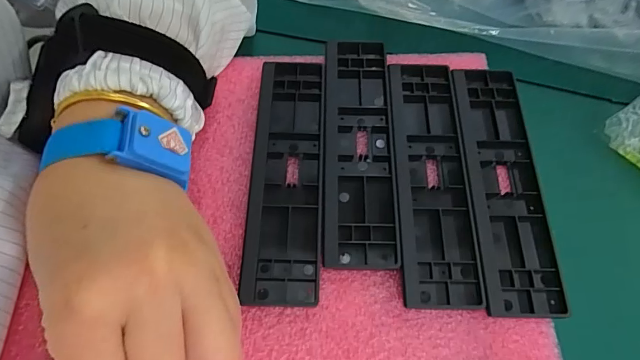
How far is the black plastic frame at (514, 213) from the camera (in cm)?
23.9
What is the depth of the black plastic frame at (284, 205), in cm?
24.2
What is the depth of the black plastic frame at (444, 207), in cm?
24.2
